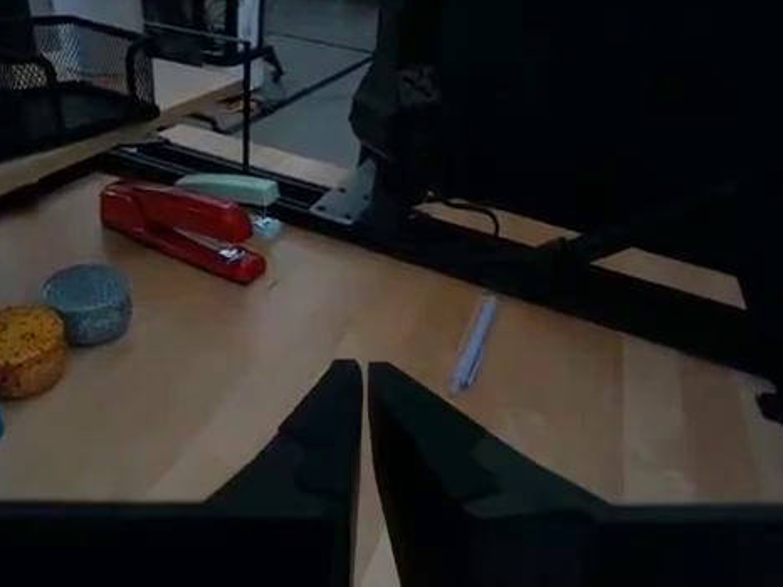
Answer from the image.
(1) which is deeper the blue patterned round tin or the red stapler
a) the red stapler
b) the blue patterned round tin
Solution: a
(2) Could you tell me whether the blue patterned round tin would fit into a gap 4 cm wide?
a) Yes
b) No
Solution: b
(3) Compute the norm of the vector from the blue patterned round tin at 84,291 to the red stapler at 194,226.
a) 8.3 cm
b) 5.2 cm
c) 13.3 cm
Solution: c
